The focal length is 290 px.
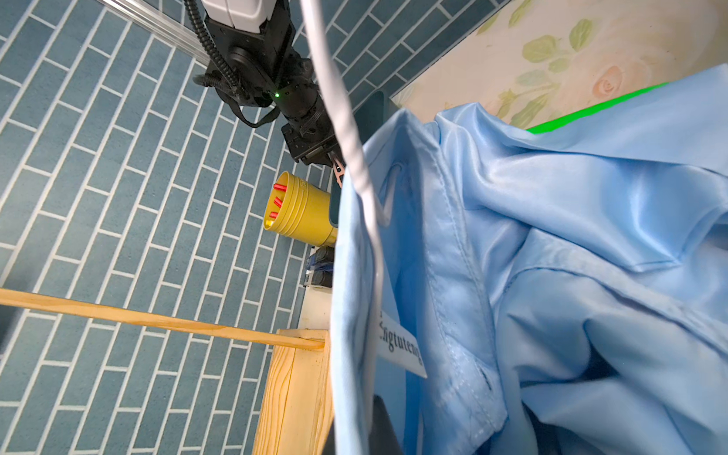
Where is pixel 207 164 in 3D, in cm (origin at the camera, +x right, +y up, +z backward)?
(-35.6, 13.2, -66.0)

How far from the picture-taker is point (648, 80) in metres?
0.27

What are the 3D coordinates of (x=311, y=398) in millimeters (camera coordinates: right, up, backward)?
(-96, -290, -525)

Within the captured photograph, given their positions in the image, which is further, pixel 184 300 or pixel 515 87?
pixel 184 300

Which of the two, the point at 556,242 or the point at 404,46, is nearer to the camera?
the point at 556,242

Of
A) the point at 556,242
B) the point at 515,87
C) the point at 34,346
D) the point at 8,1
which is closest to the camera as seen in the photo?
the point at 556,242

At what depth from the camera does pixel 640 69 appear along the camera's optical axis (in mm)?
280

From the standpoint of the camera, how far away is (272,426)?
1.847 ft

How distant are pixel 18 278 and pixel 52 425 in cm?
22.6

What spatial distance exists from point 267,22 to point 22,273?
1.824ft

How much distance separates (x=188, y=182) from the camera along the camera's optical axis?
2.073 ft

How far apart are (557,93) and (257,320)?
2.204 feet

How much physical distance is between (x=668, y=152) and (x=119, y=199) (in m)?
0.73

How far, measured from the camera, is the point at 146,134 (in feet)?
1.97

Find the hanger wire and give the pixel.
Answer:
[336,89]

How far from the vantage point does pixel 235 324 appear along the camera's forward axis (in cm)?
64.4

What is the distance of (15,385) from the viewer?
0.44 meters

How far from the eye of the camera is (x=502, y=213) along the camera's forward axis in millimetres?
177
